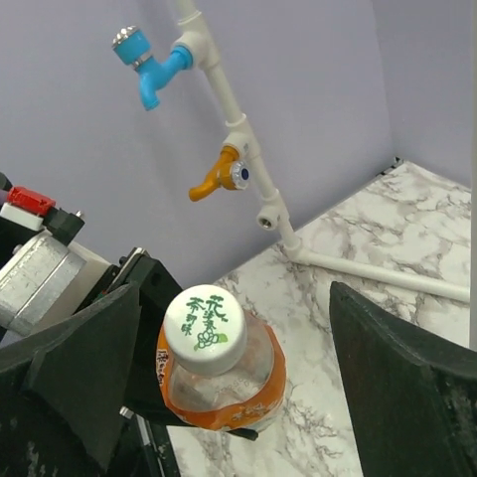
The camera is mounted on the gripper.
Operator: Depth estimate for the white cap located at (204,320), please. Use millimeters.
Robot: 144 millimeters.
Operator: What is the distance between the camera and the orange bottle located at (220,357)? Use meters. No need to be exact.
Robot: 0.14 meters.
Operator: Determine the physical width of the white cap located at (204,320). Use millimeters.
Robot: 29 millimeters.
